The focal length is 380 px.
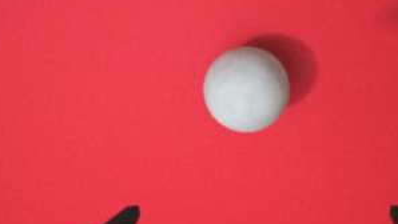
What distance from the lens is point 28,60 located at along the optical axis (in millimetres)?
375

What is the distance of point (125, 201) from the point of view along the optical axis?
42.3 cm

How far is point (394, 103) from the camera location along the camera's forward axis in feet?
1.095

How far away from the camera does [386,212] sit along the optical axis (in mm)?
381

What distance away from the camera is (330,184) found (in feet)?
1.240

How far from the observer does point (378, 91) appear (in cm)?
33.2

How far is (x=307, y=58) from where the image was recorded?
1.086 ft
